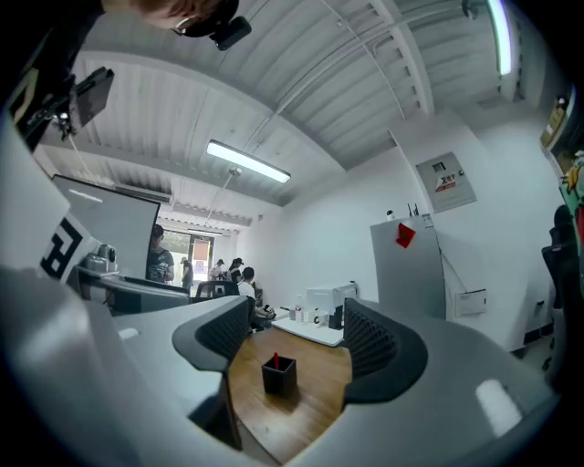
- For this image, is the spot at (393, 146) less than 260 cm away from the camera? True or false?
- True.
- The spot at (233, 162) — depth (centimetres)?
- Around 203.1 cm.
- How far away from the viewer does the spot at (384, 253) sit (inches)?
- Around 37.8 in.
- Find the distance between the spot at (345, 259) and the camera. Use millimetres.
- Around 1800 mm.
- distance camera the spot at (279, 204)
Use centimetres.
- Around 316.4 cm.
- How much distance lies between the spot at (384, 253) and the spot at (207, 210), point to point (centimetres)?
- Around 418.3 cm.
